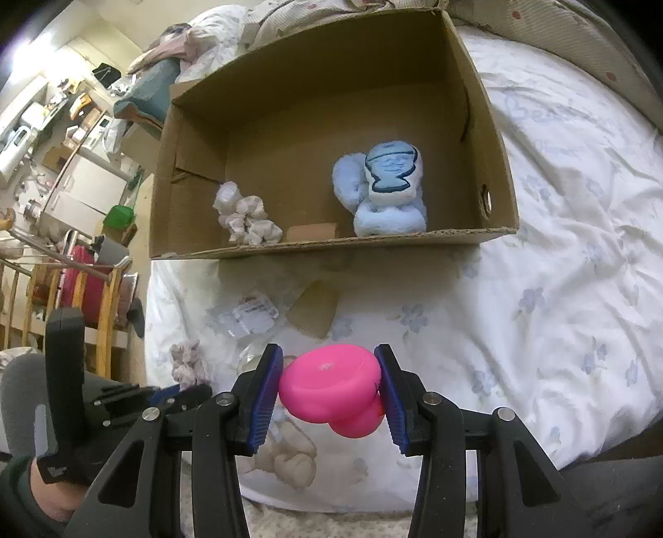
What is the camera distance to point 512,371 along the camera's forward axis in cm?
14.2

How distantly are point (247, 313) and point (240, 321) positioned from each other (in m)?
0.011

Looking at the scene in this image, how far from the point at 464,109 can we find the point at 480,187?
69 mm

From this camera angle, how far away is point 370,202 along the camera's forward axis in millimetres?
175

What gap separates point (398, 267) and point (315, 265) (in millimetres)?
75

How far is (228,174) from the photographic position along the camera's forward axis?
0.924 feet

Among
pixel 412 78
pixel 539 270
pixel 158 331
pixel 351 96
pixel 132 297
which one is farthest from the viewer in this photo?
pixel 132 297

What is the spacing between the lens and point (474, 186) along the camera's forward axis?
16.9 cm

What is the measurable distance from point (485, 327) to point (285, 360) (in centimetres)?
16.7

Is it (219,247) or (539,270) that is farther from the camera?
(219,247)

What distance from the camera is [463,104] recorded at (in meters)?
0.143

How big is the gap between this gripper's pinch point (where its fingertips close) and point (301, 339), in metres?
0.092

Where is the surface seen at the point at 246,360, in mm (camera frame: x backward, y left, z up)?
(-230, 80, -71)

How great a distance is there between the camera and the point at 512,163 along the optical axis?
186 millimetres

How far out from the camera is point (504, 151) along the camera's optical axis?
0.310ft

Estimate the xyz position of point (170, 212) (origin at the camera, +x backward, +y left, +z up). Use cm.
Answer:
(-21.4, 16.1, 7.5)

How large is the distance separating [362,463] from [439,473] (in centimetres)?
15.3

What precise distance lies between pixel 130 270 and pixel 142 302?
0.405m

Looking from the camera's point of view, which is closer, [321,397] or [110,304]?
[321,397]

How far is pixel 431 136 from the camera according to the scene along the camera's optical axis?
19.4 centimetres

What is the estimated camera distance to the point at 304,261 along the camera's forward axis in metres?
0.237

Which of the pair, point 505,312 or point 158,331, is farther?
point 158,331

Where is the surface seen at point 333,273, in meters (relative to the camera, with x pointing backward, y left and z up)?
(-0.224, -0.003, 0.011)

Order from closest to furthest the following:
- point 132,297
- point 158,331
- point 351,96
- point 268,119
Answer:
point 351,96 < point 268,119 < point 158,331 < point 132,297

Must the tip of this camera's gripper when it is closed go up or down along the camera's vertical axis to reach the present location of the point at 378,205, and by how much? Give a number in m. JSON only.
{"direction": "up", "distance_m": 0.091}

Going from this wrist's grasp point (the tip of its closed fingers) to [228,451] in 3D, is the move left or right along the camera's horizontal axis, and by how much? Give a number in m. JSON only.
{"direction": "left", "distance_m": 0.029}

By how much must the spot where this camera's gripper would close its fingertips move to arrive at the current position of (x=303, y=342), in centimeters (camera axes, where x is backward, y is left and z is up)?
(-8.6, 2.4, -1.2)
